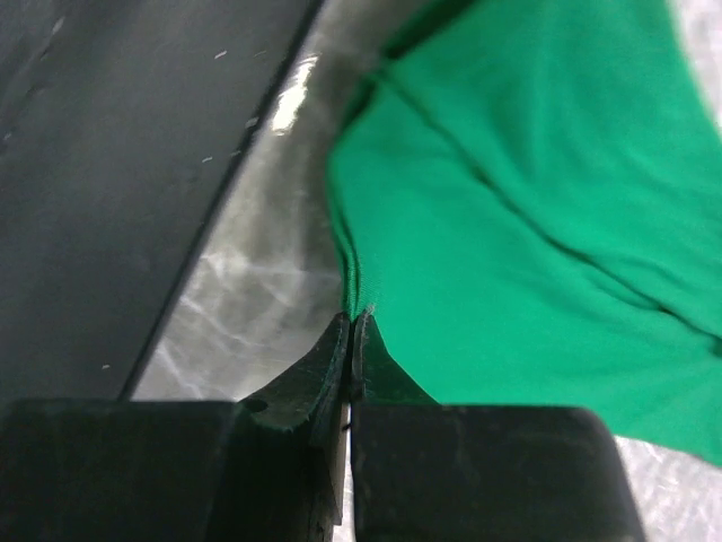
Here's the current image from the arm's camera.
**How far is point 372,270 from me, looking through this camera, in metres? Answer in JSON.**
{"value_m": 0.199}

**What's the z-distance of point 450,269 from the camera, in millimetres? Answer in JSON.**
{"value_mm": 217}

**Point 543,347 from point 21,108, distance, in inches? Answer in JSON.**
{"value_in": 10.3}

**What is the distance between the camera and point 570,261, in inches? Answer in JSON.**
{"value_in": 9.6}

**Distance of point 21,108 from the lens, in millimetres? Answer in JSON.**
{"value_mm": 128}

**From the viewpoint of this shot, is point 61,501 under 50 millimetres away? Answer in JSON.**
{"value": true}

